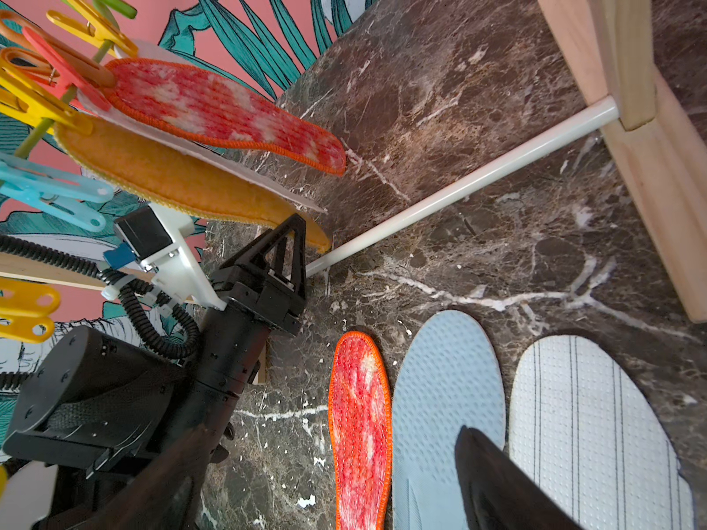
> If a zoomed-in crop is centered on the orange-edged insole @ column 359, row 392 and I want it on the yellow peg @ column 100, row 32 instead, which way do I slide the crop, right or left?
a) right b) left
b
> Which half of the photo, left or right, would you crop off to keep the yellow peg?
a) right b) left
a
